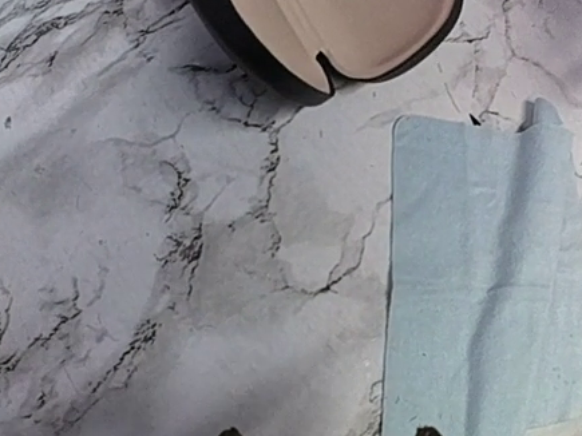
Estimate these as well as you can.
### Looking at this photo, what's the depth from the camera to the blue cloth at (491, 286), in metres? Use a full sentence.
Relative to the camera, the blue cloth at (491, 286) sits at a depth of 0.149 m.

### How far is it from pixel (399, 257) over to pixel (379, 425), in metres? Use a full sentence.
The estimated distance from pixel (379, 425) to pixel (399, 257) is 0.057 m.

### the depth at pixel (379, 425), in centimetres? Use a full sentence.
Looking through the camera, pixel (379, 425) is about 13.4 cm away.

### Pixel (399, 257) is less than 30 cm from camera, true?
yes

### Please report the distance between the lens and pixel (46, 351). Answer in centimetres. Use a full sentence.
In camera coordinates, pixel (46, 351) has a depth of 13.2 cm.

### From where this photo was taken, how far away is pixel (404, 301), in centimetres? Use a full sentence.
The camera sees pixel (404, 301) at a depth of 14.6 cm.

